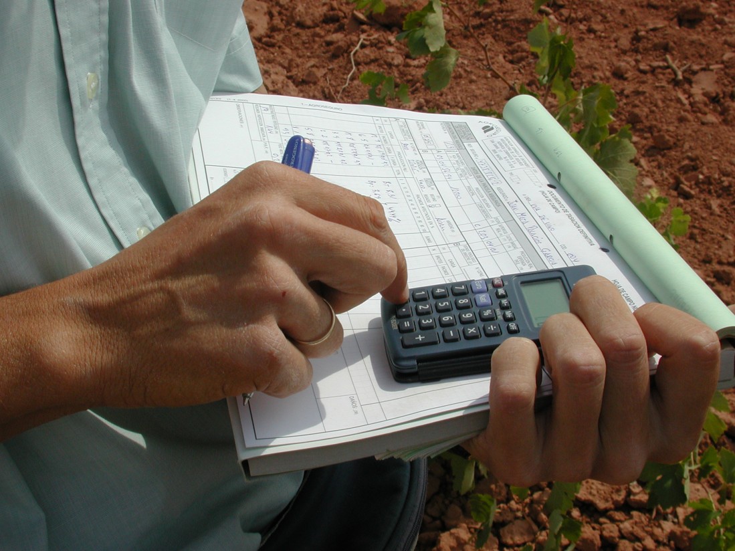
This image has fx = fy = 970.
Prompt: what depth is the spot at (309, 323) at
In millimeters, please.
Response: 406

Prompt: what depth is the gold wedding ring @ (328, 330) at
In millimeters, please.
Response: 415

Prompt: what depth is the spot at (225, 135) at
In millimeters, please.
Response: 536

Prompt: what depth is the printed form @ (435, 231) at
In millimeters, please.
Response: 508

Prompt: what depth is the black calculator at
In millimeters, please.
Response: 454

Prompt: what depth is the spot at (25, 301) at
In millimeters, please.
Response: 407

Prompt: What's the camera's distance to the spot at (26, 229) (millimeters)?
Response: 429

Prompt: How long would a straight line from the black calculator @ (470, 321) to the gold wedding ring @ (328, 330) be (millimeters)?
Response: 75

